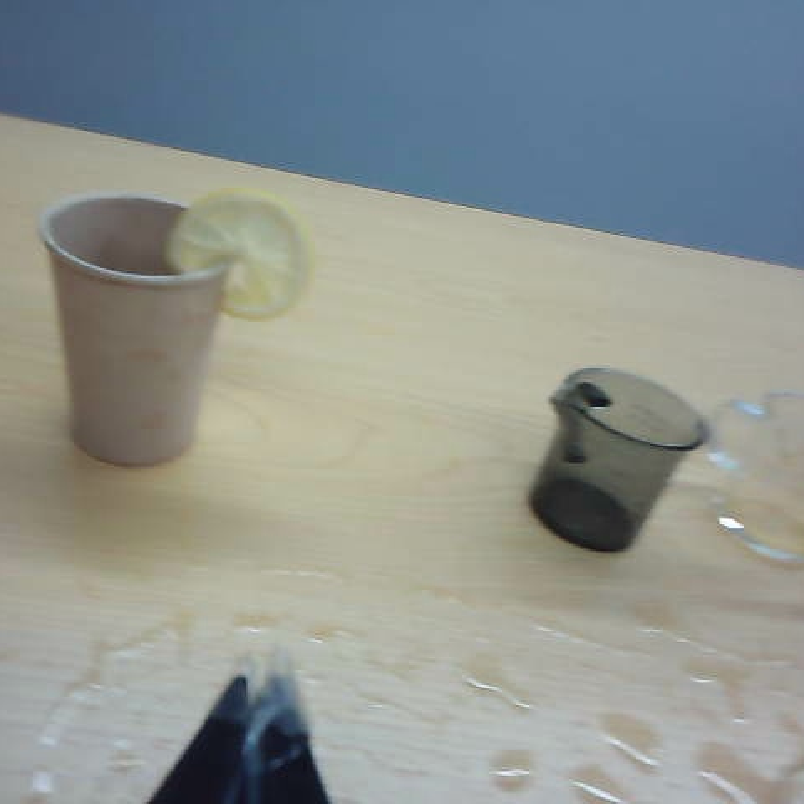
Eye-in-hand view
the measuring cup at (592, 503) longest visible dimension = 3.2 inches
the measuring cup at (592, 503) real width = 2.0 inches
